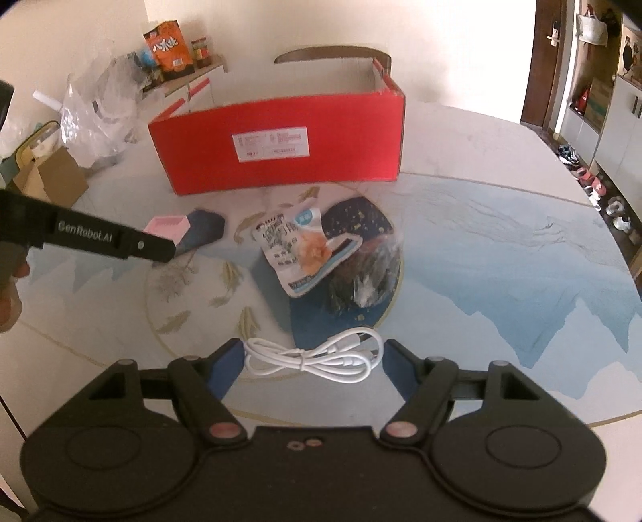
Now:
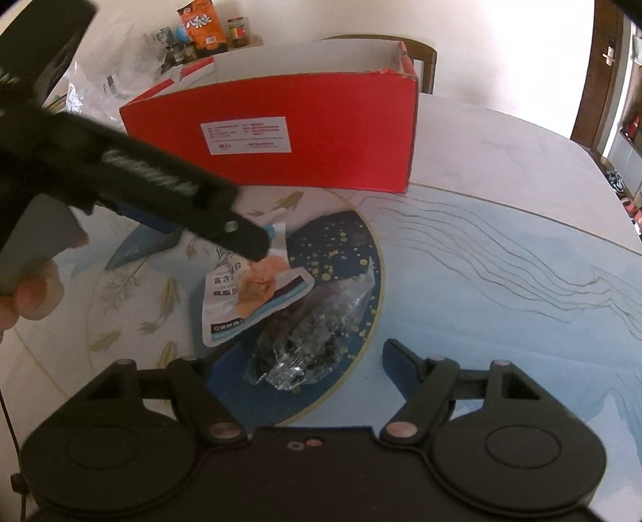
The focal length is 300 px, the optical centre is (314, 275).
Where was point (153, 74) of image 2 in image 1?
[135, 97]
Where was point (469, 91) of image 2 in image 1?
[423, 90]
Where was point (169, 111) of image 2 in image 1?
[203, 125]
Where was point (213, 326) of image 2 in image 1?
[290, 284]
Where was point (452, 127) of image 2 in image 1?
[420, 126]
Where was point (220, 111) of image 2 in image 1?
[251, 123]
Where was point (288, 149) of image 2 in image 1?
[307, 153]
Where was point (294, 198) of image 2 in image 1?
[313, 191]
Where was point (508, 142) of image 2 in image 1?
[468, 133]
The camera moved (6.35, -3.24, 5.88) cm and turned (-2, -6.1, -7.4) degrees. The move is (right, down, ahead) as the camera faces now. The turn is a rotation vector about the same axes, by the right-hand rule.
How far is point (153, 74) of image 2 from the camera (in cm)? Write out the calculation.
Match in image 1: (135, 97)
Lens distortion: too large to triangulate
Depth ≈ 53.4 cm
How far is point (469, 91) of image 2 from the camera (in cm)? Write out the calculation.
Match in image 1: (423, 90)
Lens distortion: too large to triangulate
Depth ≈ 84.5 cm
